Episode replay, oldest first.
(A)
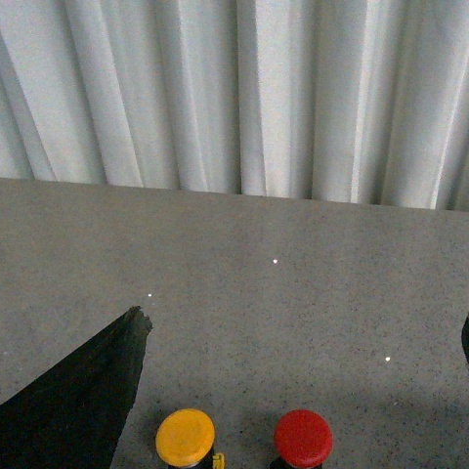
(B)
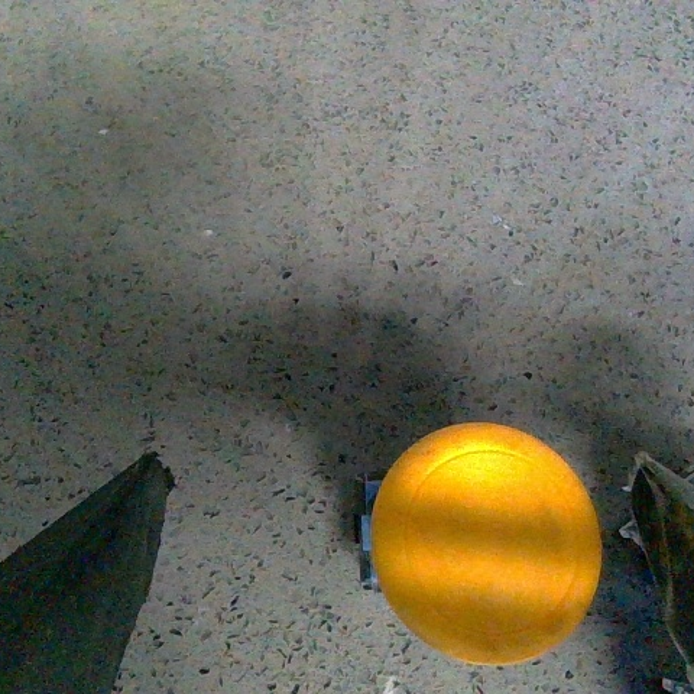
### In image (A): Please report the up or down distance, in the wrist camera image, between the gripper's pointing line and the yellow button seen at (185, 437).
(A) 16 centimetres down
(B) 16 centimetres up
(A) 16 centimetres down

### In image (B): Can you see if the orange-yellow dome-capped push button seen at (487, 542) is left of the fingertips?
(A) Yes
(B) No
(B) No

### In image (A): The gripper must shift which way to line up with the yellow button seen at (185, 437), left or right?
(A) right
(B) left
(B) left

